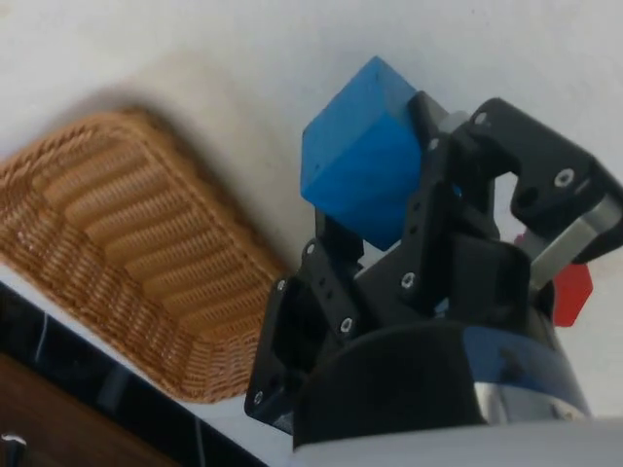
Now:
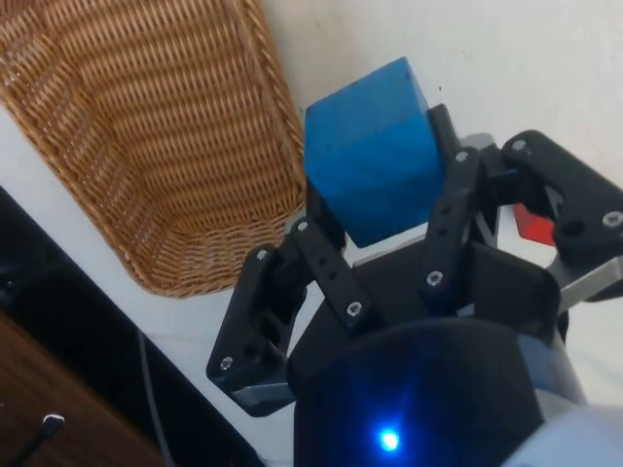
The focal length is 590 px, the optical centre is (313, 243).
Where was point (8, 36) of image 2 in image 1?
[15, 221]
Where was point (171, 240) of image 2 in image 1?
[198, 351]
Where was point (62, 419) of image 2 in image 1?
out of view
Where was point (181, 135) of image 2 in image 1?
[179, 267]
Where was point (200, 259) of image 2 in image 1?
[223, 365]
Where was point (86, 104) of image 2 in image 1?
[95, 256]
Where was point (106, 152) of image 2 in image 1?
[121, 290]
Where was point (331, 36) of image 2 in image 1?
[282, 169]
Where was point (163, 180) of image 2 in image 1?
[176, 303]
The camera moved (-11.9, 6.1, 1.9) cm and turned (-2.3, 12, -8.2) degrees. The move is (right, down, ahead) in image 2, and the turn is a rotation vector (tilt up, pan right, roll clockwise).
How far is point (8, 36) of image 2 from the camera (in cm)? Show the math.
Match in image 1: (15, 221)
Lens distortion: small
Corrected for the turn = (15, 221) rotated by (2.3, -12, 8.2) degrees = (-153, 134)
Disparity in x = -153 − 8 = -161 px
Pixels from centre = -153 − 313 = -466 px
Depth = (focal length × move right − pixels from centre × move ahead) / disparity = (590 × (-11.9) − (-466) × 1.9) / (-161) = (-7021 − (-885.4)) / (-161) = -6135.6 / (-161) = 38.1 cm
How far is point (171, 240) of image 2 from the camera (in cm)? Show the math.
Match in image 1: (198, 351)
Lens distortion: small
Corrected for the turn = (198, 351) rotated by (2.3, -12, 8.2) degrees = (50, 305)
Disparity in x = 50 − 171 = -121 px
Pixels from centre = 50 − 313 = -263 px
Depth = (focal length × move right − pixels from centre × move ahead) / disparity = (590 × (-11.9) − (-263) × 1.9) / (-121) = (-7021 − (-499.7)) / (-121) = -6521.3 / (-121) = 53.9 cm
